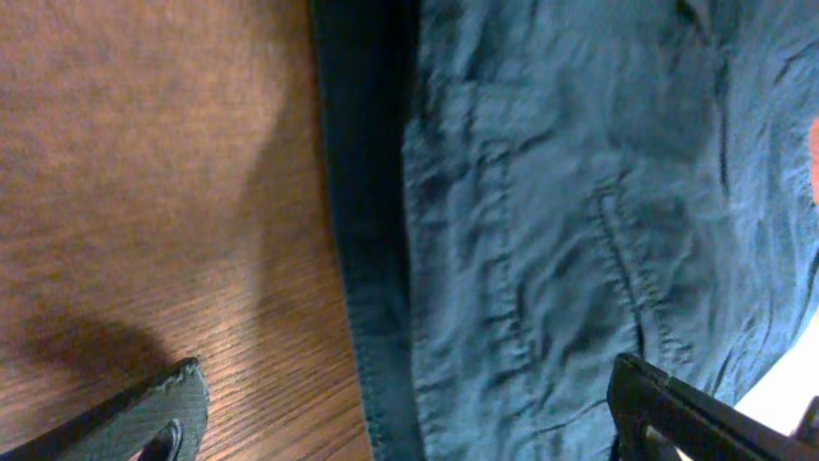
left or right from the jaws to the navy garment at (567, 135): right
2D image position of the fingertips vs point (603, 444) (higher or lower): higher
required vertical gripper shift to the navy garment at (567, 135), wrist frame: 0.036 metres up
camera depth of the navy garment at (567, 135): 0.154 metres
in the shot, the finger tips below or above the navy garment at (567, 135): below
